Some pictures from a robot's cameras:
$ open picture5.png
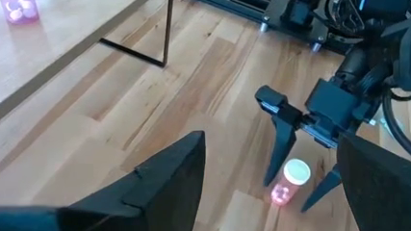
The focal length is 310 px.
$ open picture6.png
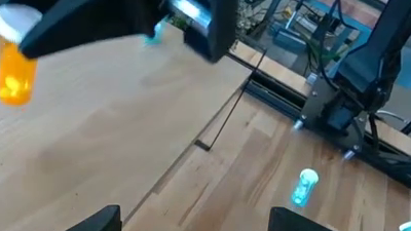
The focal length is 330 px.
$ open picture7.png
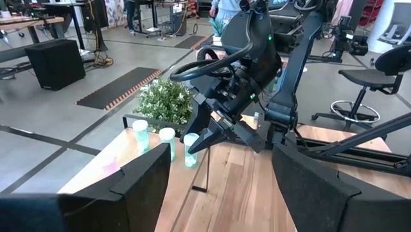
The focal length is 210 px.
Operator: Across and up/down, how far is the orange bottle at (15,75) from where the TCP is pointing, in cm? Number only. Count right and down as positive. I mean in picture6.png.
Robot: (-10.6, -3.8)
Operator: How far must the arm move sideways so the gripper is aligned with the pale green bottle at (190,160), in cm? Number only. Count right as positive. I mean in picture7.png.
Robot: -4.0
